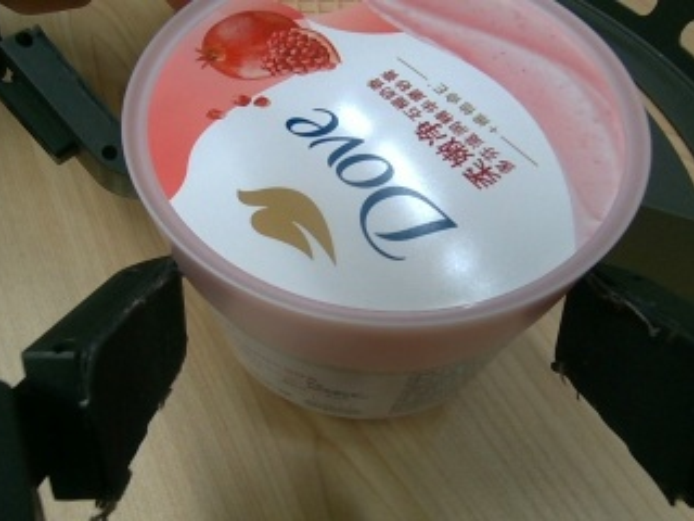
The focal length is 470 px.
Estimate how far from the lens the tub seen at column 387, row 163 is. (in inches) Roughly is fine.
3 in
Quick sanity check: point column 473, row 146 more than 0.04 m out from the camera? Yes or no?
yes
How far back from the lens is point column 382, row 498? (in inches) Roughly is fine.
5 in
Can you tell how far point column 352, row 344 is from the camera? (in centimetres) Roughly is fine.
7 cm
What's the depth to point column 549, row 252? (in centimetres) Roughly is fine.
7 cm
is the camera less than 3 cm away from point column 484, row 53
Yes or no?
no
